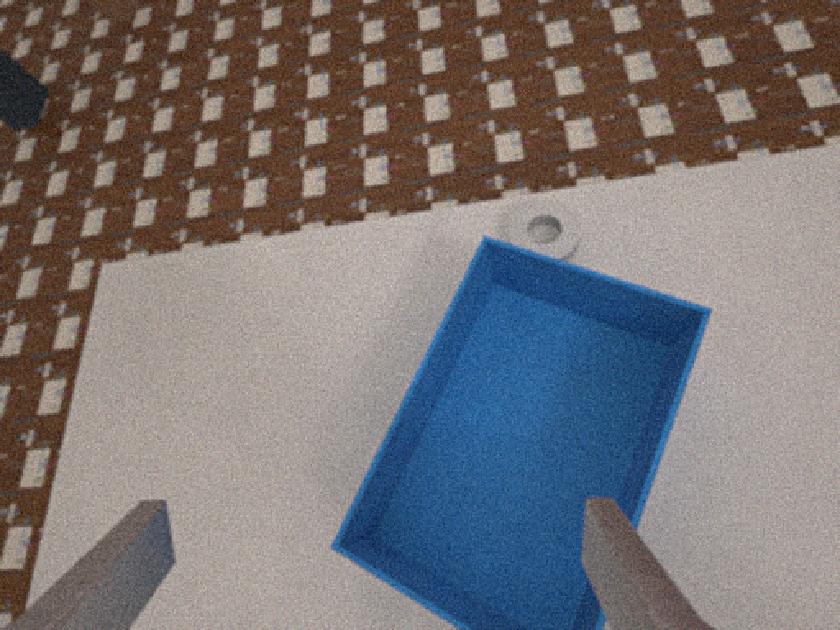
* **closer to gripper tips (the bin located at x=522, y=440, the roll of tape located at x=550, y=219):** The bin.
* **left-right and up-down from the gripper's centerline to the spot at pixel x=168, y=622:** Left 0.206 metres; down 0.282 metres.
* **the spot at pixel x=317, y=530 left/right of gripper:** Left.
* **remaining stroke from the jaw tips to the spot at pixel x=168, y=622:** 0.251 metres.
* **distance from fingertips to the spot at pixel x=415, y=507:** 0.320 metres.
